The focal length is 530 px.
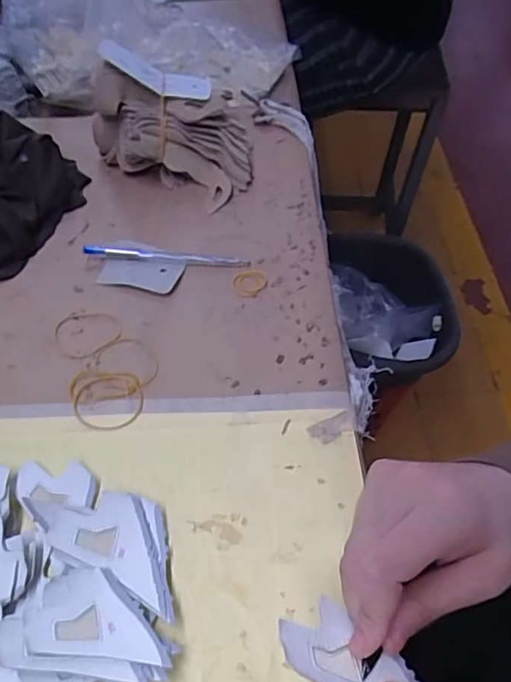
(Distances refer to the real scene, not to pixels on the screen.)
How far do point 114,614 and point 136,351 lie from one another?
0.622 feet

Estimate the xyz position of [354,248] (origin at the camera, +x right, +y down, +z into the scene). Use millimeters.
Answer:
(195, -178, 1110)

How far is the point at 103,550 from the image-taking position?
0.298 m

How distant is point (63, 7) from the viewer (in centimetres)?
66.9

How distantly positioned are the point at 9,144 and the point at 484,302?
4.276 feet

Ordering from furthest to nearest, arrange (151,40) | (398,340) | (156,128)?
(398,340) → (151,40) → (156,128)

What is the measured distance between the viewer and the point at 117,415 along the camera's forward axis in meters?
0.367

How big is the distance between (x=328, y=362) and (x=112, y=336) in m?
0.166

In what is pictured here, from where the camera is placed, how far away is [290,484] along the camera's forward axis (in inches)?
13.61

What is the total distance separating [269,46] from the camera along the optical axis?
2.489 ft

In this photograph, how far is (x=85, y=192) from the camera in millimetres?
517

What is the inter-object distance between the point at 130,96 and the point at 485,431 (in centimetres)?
107.6

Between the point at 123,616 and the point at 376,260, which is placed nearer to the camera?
the point at 123,616

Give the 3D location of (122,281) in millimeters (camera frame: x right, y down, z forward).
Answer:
(-111, -48, 443)

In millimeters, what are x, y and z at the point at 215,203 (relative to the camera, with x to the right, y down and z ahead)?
(-38, -125, 513)

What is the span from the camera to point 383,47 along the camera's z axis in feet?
3.406

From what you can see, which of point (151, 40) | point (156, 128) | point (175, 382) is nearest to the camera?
point (175, 382)

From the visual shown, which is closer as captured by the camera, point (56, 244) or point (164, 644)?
point (164, 644)

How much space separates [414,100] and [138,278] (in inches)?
37.40

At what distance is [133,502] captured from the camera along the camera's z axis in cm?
31.5

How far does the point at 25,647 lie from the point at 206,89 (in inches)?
18.55

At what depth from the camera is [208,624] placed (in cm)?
28.9
